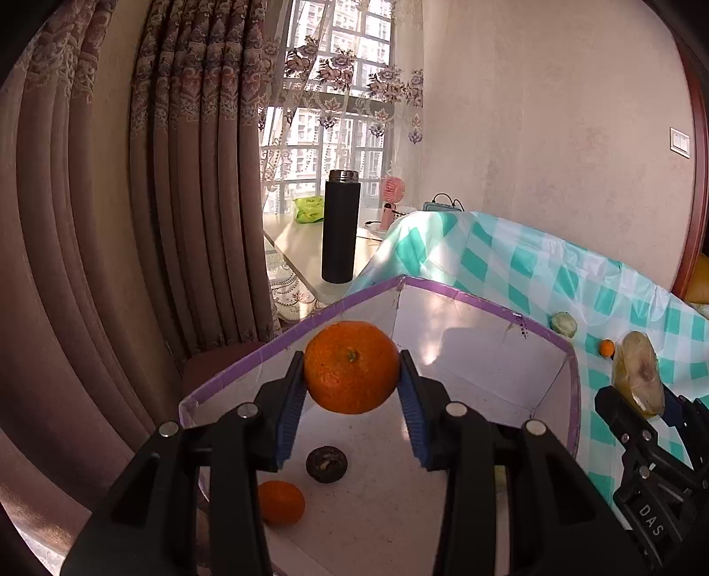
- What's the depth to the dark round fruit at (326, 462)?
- 22.0 centimeters
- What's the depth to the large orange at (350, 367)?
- 9.9 centimeters
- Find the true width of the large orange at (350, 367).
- 3.8 centimeters
